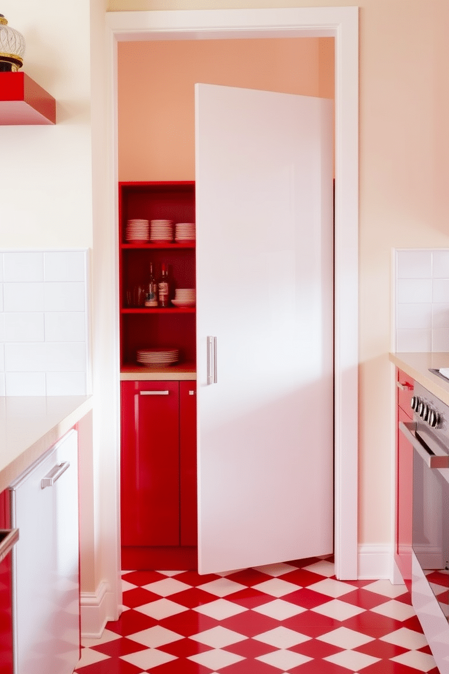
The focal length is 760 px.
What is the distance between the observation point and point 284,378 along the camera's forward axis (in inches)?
129

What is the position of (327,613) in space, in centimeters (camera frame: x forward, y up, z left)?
(289, -106, -39)

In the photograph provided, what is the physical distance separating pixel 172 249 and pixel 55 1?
5.45 feet

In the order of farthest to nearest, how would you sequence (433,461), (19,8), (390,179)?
(390,179), (19,8), (433,461)

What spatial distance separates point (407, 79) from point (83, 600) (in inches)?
94.4

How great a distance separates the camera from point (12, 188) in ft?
8.65

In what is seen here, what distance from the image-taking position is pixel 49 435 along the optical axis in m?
1.92

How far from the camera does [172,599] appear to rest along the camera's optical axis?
308 centimetres

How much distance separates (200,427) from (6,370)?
0.93 meters

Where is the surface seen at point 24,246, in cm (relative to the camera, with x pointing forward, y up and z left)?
(264, 31, 70)

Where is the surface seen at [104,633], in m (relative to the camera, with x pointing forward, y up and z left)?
(2.76, -1.08, 0.44)

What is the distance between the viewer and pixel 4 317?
2614 mm

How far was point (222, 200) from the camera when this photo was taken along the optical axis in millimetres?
3170

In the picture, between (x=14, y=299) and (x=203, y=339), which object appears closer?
(x=14, y=299)

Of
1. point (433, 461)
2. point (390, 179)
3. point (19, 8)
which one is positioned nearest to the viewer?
point (433, 461)

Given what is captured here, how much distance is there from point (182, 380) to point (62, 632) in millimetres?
1523

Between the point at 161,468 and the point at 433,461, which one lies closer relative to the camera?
the point at 433,461

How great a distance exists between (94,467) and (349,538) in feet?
3.78

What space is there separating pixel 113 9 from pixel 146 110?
1.12m

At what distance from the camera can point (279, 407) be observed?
3.28 metres

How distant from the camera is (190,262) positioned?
413 centimetres

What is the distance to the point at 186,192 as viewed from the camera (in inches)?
161

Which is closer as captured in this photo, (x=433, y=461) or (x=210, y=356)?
(x=433, y=461)
